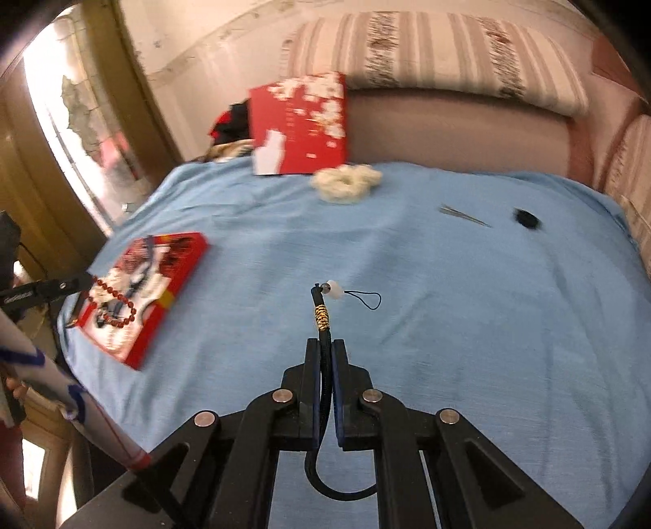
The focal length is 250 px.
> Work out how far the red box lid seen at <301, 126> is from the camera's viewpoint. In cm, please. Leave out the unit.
46.6
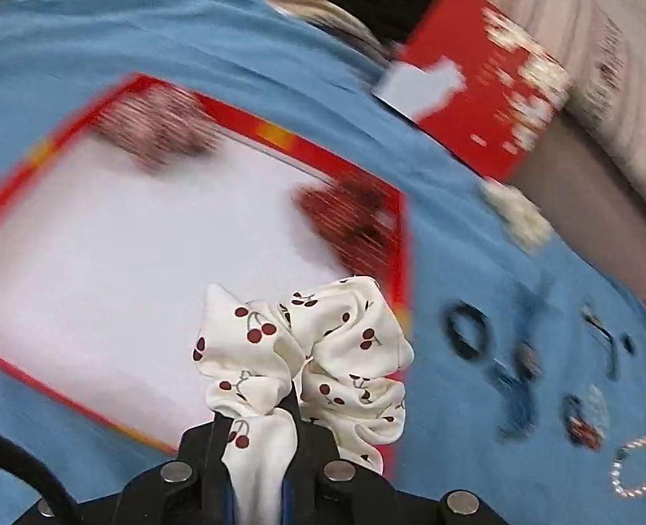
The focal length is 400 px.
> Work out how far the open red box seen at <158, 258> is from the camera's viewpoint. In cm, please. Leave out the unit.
22.6
